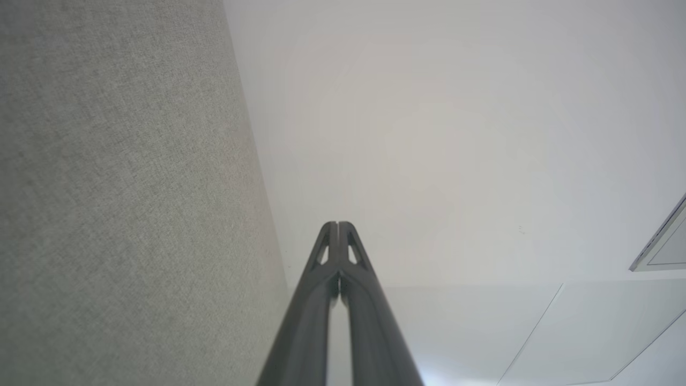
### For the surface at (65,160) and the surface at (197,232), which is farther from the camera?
The surface at (197,232)

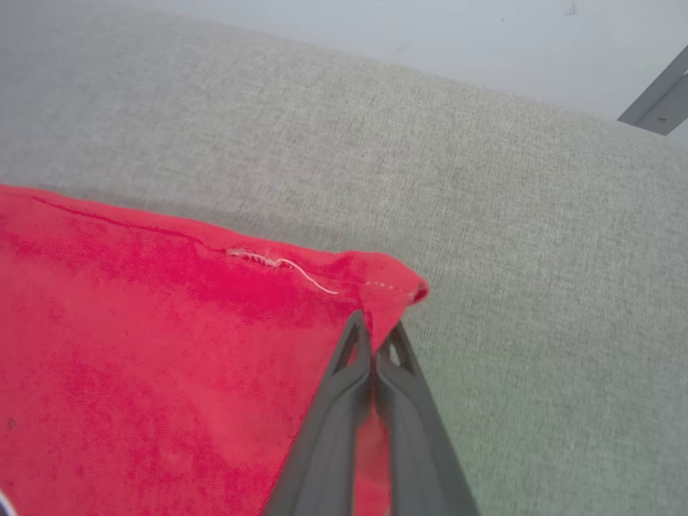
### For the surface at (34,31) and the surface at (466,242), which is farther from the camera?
The surface at (34,31)

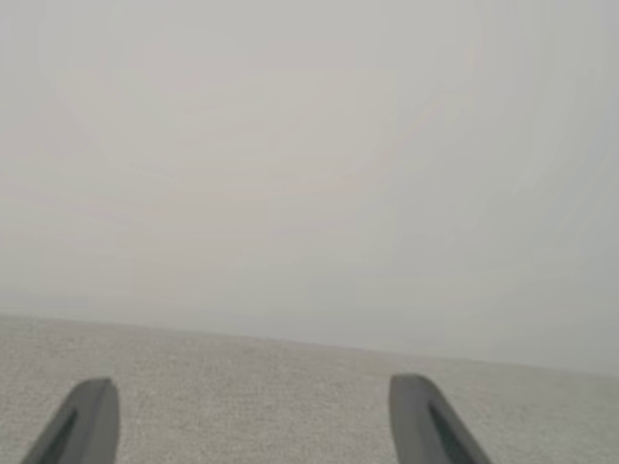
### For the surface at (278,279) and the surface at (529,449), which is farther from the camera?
The surface at (278,279)

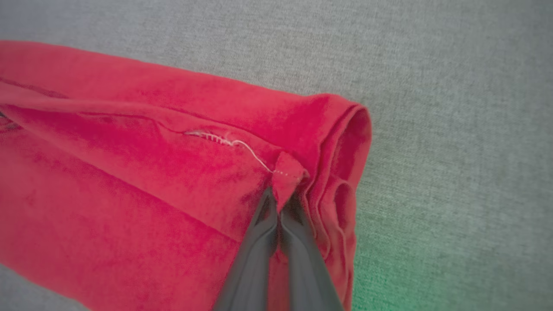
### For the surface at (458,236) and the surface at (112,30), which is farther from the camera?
The surface at (112,30)

